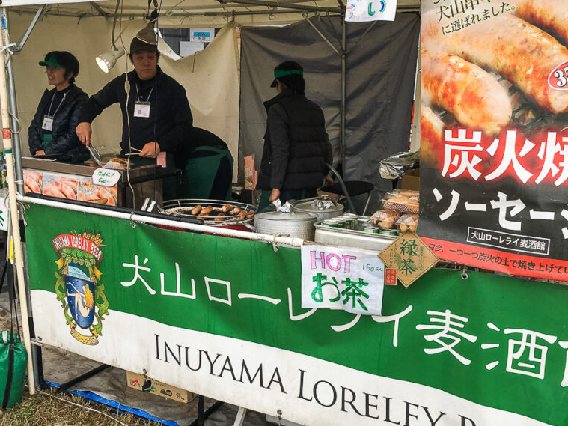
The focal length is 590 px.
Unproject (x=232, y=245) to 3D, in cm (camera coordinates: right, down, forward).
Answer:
(-26, 16, 296)

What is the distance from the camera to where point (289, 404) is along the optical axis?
297cm

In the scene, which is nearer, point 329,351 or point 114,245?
point 329,351

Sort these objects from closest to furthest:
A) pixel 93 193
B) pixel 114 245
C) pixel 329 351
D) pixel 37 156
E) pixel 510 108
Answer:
1. pixel 510 108
2. pixel 329 351
3. pixel 114 245
4. pixel 93 193
5. pixel 37 156

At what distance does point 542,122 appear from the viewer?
2135 millimetres

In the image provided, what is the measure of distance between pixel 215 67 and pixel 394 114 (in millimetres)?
2732

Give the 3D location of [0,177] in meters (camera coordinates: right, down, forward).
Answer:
(-2.79, -0.35, 5.81)

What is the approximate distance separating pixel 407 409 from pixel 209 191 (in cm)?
352

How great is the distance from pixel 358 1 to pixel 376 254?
1052 millimetres

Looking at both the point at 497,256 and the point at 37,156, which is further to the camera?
the point at 37,156

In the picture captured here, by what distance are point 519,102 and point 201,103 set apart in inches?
270

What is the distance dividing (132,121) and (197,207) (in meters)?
1.62

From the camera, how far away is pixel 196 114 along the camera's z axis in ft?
28.4

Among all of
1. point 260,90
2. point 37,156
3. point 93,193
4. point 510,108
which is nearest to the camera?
point 510,108

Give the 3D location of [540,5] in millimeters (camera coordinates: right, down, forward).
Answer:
(911, -736, 2089)

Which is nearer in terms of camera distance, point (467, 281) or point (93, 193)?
point (467, 281)

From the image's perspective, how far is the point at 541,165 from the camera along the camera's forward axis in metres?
2.15

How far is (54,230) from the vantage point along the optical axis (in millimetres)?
3598

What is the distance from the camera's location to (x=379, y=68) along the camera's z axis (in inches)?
284

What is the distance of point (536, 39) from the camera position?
6.92 feet

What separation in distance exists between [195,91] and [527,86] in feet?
22.8

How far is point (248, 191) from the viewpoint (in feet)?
25.8

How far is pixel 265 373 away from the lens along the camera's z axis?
301 centimetres
